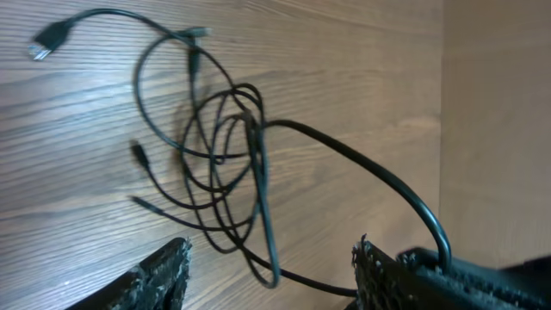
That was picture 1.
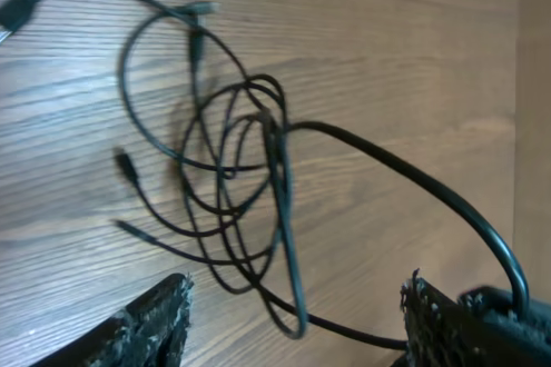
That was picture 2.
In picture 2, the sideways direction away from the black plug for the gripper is right.
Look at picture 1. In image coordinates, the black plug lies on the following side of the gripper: left.
